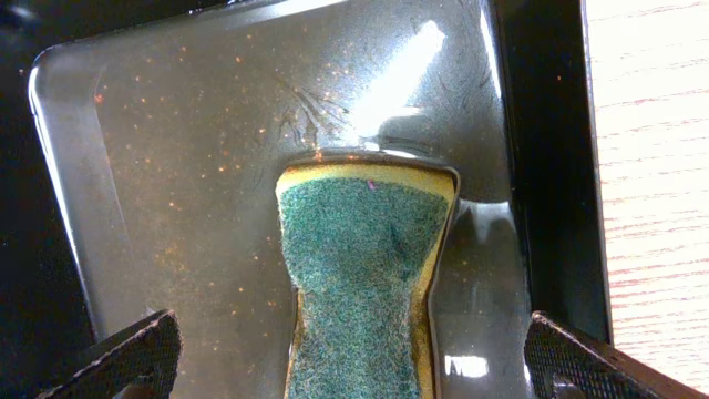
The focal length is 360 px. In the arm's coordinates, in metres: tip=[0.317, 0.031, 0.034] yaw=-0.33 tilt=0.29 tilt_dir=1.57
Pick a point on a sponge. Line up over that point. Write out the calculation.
Sponge: pixel (366, 211)
Going straight down, the gripper lands at: (354, 309)
Gap right in the picture ~ 0.003 m
Gap up in the picture ~ 0.029 m
Picture right, in the arm's axes = (cos(yaw), sin(yaw)) = (cos(-0.33), sin(-0.33)) = (0.946, -0.324)
Picture up, in the arm's axes = (-sin(yaw), cos(yaw)) = (0.324, 0.946)
Move = gap right * picture right + gap up * picture up = 0.003 * (0.946, -0.324) + 0.029 * (0.324, 0.946) = (0.012, 0.026) m
New position = tip + move = (0.317, 0.031) + (0.012, 0.026) = (0.329, 0.057) m
Length of the move = sqrt(0.012**2 + 0.026**2) = 0.029 m
Lined up already (within 0.02 m)? 0.029 >= 0.02, so no
